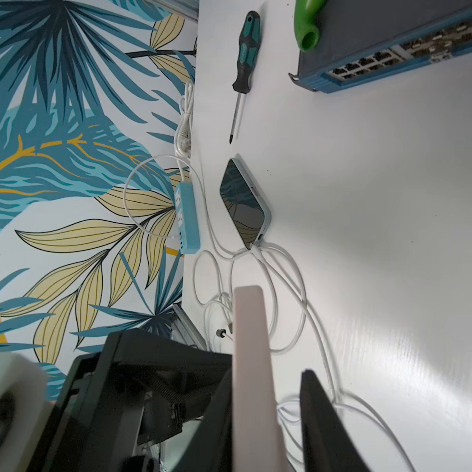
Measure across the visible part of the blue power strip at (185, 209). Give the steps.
Real size ≈ 16.5 cm
Edges: (183, 182), (190, 254)
Size in the image = √((190 − 183)² + (254 − 182)²) = 72 px
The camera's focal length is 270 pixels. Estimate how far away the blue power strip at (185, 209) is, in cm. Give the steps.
Depth = focal length × real size / size in the image = 270 × 16.5 / 72 = 61.9 cm
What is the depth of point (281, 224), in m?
0.35
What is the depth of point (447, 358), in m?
0.19
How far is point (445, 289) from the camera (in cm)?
19.3
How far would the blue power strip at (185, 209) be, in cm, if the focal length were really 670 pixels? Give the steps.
Depth = focal length × real size / size in the image = 670 × 16.5 / 72 = 153.5 cm
